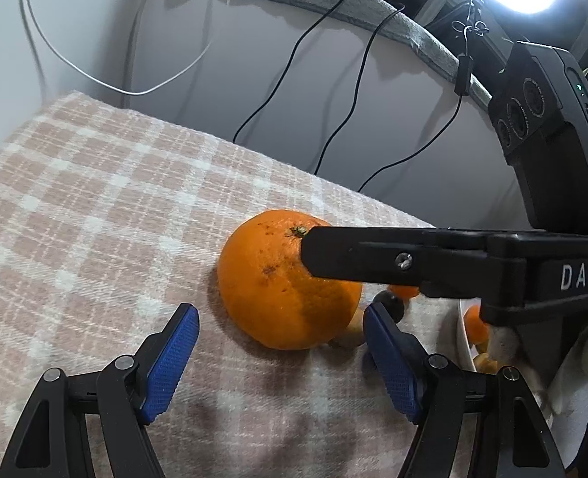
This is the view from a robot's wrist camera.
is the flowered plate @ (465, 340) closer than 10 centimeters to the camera No.
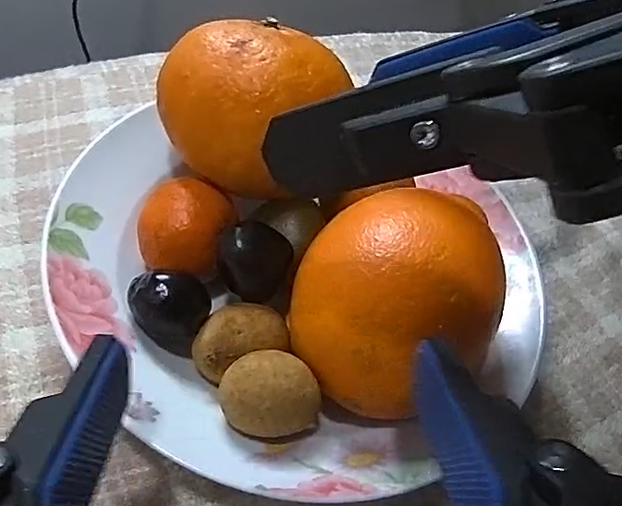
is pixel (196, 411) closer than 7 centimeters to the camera No.
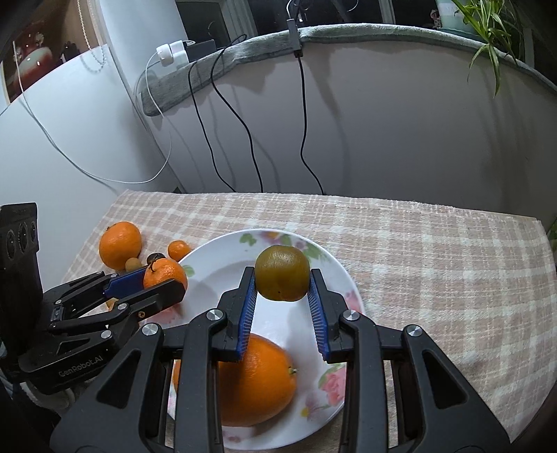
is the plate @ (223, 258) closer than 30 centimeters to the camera Yes.
